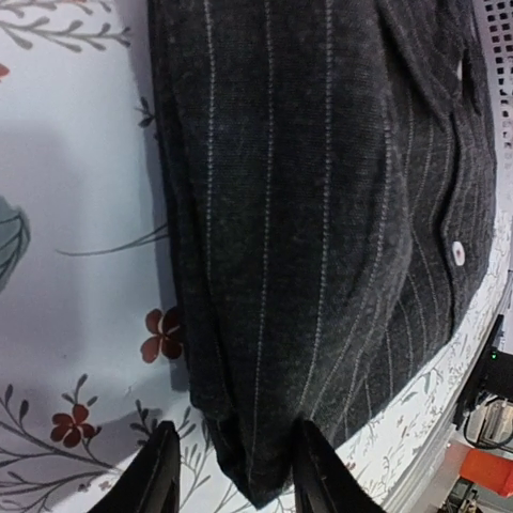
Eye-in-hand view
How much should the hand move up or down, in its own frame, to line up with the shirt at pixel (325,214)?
The gripper should go 0.062 m up.
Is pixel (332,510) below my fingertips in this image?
Yes.
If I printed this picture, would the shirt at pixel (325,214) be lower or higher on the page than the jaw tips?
In the picture, the shirt at pixel (325,214) appears higher than the jaw tips.
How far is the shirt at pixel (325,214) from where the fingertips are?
That's about 0.065 m.
